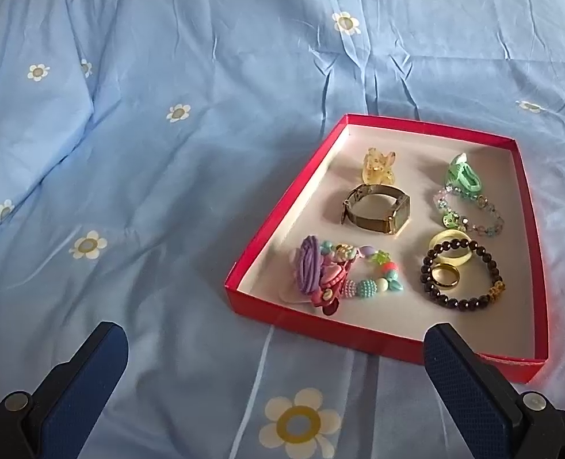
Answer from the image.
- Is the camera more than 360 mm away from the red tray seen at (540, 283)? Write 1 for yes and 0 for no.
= 0
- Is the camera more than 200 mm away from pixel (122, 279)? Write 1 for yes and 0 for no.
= 1
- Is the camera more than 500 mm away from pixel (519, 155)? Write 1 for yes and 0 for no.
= 0
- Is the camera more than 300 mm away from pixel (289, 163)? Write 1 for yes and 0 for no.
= 1
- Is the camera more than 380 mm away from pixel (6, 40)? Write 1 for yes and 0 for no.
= 1
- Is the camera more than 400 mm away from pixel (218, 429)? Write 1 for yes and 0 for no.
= 0
